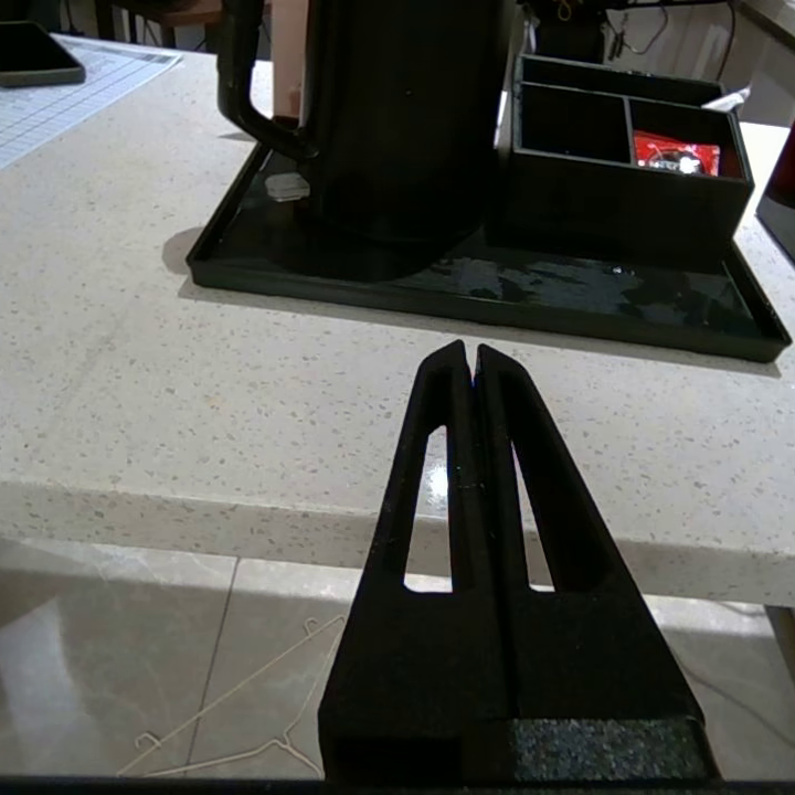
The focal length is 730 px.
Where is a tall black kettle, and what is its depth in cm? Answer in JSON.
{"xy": [405, 56], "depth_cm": 40.7}
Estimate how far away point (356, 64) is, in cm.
41.3
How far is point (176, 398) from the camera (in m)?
0.344
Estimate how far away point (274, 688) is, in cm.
117.1
